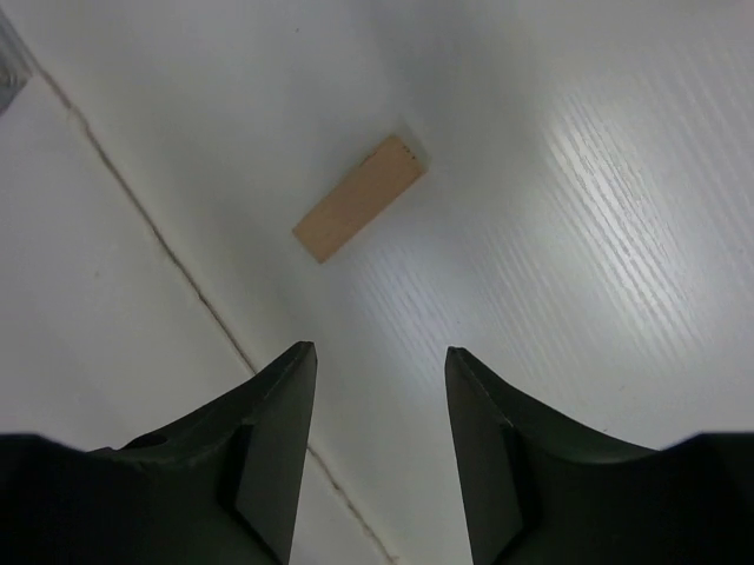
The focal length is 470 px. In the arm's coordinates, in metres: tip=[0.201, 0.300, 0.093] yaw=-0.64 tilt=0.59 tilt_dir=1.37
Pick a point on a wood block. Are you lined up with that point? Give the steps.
Wood block: at (391, 170)
Spot straight below the gripper: (433, 266)
Offset right in the picture ≈ -0.020 m
Offset up in the picture ≈ 0.051 m
Picture right, in the arm's axes = (cos(yaw), sin(yaw)) = (cos(-0.64), sin(-0.64)) = (0.802, -0.597)
Picture up, in the arm's axes = (-sin(yaw), cos(yaw)) = (0.597, 0.802)
Move = offset right × picture right + offset up × picture up = -0.020 × (0.802, -0.597) + 0.051 × (0.597, 0.802) = (0.014, 0.053) m
Target = tip + move = (0.201, 0.300) + (0.014, 0.053) = (0.215, 0.353) m
Length of the move = √(0.014² + 0.053²) = 0.055 m
Lined up (within 0.02 m)? 0.055 ≥ 0.02, so no
